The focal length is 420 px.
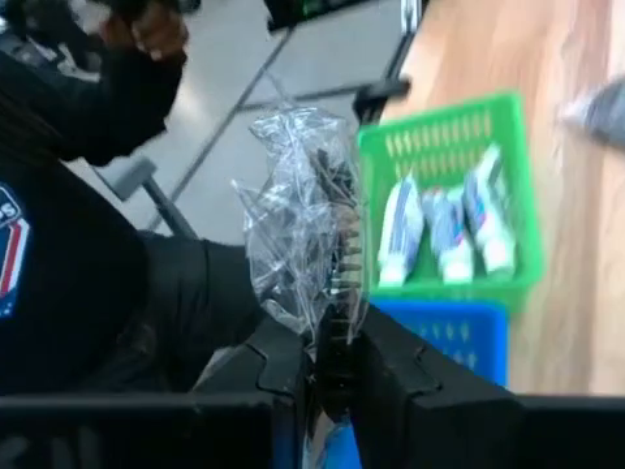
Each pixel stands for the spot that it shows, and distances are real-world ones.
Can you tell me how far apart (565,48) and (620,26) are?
0.04 metres

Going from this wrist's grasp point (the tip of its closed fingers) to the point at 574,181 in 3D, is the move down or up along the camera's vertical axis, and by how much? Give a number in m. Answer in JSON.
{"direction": "up", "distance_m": 0.054}

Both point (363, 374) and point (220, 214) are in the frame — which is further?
point (220, 214)

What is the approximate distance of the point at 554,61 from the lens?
370mm

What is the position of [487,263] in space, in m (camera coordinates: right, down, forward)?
(0.102, 0.017, 0.256)

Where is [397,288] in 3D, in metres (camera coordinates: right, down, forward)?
(0.045, 0.029, 0.231)

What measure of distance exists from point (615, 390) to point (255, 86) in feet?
8.62

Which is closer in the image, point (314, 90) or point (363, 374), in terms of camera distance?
point (363, 374)

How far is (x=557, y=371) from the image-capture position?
22.6 cm

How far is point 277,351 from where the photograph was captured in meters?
0.07

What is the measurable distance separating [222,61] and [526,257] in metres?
3.30

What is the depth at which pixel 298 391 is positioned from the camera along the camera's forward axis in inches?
2.43

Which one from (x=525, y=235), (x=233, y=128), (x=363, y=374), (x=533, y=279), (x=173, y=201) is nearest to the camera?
(x=363, y=374)

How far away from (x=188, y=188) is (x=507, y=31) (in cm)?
195.7

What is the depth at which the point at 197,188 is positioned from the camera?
2137 mm

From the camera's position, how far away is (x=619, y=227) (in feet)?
0.85

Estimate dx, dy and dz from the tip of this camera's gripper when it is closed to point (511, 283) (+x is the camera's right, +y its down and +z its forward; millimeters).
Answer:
(92, 4, 96)

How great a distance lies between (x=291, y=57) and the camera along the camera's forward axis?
8.626 ft

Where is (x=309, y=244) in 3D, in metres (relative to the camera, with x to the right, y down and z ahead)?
(-0.001, 0.002, 0.078)

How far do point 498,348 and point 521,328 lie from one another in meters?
0.07

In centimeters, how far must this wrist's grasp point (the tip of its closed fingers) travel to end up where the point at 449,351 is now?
14.8

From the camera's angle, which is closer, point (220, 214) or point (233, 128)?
point (220, 214)

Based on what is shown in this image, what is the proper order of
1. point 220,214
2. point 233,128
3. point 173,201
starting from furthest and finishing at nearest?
point 233,128 → point 173,201 → point 220,214

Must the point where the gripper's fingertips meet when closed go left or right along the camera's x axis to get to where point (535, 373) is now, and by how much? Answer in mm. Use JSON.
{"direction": "right", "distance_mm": 116}

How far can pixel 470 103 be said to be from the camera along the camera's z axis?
0.30 meters

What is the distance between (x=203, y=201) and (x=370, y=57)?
1126mm

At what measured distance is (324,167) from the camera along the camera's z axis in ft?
0.27
